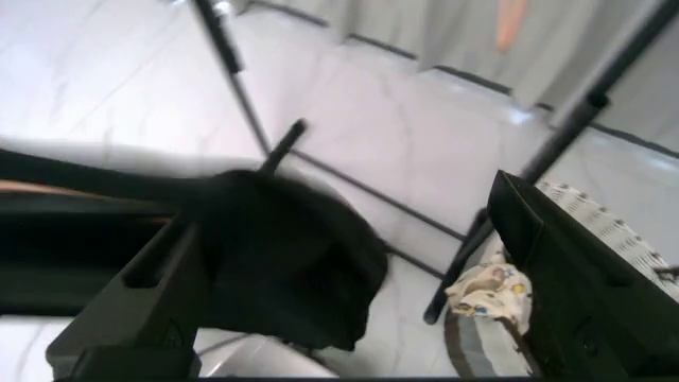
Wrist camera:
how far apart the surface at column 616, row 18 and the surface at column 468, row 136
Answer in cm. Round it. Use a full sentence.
From the surface at column 616, row 18 to the surface at column 468, row 136 it is 51 cm.
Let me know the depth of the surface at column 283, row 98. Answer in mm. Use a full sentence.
In this image, the depth of the surface at column 283, row 98 is roughly 1389 mm.
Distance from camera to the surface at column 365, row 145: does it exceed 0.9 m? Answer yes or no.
Yes
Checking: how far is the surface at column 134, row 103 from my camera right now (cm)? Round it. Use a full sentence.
The depth of the surface at column 134, row 103 is 143 cm.
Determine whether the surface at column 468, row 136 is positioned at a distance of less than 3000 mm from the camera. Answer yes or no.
Yes
